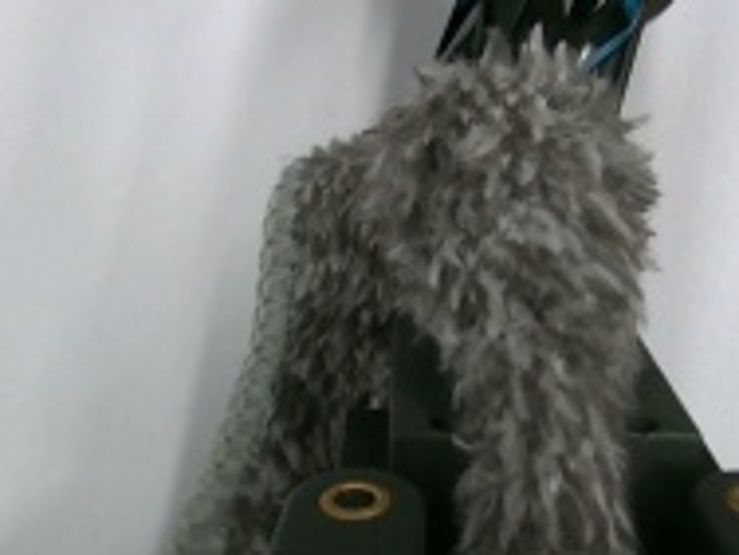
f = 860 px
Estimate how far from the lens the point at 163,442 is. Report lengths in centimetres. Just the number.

17.8

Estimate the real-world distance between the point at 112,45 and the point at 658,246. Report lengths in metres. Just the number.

0.137

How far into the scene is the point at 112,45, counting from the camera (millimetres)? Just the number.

209

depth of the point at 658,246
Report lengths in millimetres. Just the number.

195

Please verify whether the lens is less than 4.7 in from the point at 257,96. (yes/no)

No

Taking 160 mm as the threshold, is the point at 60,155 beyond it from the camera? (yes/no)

Yes

